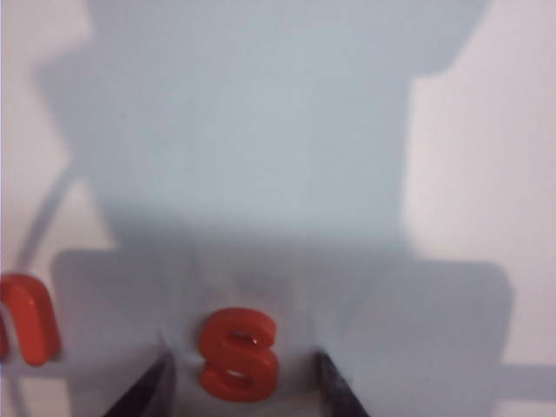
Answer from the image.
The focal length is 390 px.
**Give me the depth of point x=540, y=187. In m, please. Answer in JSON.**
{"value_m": 0.087}

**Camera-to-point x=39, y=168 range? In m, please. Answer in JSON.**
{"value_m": 0.092}

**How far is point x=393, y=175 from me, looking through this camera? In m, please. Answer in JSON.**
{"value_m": 0.088}

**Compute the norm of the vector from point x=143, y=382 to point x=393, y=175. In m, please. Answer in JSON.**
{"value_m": 0.069}

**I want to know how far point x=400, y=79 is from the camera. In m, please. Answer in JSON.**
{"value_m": 0.083}

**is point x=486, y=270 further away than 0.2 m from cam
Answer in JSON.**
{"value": false}

